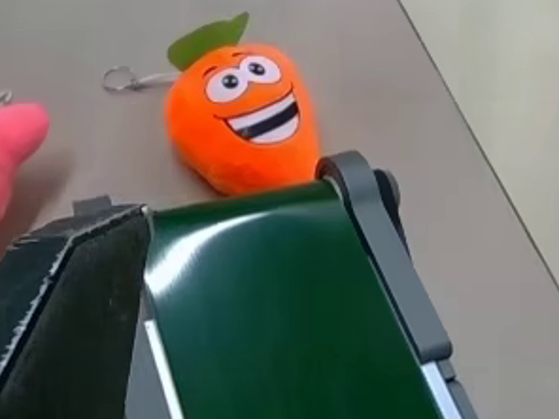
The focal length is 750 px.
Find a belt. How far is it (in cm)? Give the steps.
Position in the image: (284, 344)
Endpoints: (175, 417), (417, 349)
Apparent size = √((417 - 175)² + (417 - 349)²) = 251 px
True size ≈ 8.6 cm
Distance from the camera = focal length · true size / apparent size = 750 · 8.6 / 251 = 25.7 cm
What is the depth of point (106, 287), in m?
0.082
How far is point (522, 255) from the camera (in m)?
0.371
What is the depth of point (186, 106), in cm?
33.0
